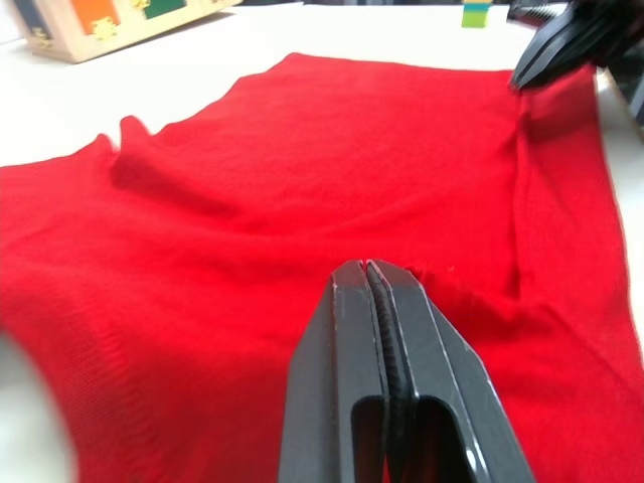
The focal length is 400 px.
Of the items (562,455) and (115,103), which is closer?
(562,455)

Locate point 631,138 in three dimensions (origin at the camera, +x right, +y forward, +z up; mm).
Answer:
(186, 234, 62)

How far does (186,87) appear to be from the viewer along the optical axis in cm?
37.0

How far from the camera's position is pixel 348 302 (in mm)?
72

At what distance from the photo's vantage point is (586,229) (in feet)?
0.56

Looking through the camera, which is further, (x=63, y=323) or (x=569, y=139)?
(x=569, y=139)

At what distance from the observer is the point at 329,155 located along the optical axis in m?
0.23

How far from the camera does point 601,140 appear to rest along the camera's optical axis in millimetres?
233

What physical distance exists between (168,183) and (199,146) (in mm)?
51

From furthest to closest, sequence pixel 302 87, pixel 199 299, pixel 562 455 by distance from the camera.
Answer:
1. pixel 302 87
2. pixel 199 299
3. pixel 562 455

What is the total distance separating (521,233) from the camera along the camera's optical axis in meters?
0.16

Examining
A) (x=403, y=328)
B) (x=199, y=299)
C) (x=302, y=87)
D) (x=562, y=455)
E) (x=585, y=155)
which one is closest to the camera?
(x=403, y=328)

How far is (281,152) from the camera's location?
0.24 meters

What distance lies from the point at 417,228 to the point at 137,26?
484 mm

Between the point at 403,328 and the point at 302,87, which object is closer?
the point at 403,328

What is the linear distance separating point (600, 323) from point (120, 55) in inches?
21.87

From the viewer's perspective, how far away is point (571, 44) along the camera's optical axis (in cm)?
24.2

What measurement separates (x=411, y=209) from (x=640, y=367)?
9.9cm

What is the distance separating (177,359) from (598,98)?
314mm

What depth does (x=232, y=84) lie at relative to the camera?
0.37 metres

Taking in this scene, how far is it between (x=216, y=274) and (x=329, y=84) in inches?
9.80

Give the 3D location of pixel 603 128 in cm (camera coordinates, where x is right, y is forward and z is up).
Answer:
(17.6, 24.4, 7.0)

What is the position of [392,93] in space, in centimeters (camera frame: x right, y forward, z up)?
(5.7, 31.6, 11.8)
